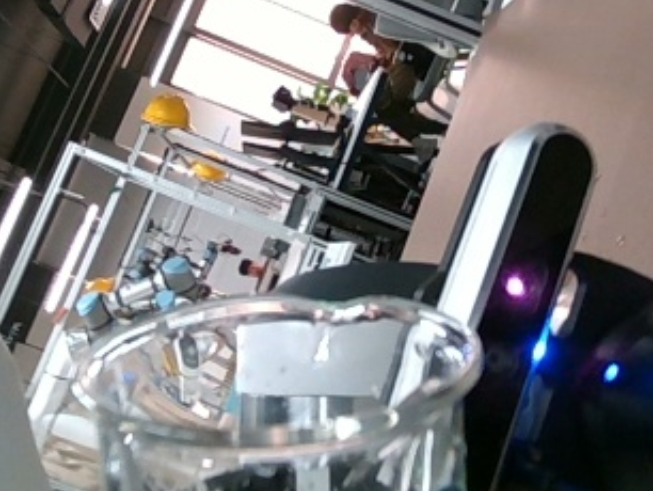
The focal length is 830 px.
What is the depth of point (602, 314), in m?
0.232
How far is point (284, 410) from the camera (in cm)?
13.8
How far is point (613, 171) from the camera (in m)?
0.610
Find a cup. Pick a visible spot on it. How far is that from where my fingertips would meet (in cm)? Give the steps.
Where the fingertips would meet: at (319, 451), depth: about 16.4 cm
Cup: at (280, 434), depth: about 10.0 cm
Forward = object depth - fingertip depth = 10.0 - 16.4 = -6.4 cm
Right of the fingertips: about 0.0 cm
Down from the fingertips: about -2.5 cm
Distance = sqrt(forward^2 + right^2 + down^2) = sqrt((-6.4)^2 + 0.0^2 + (-2.5)^2) = 6.9 cm
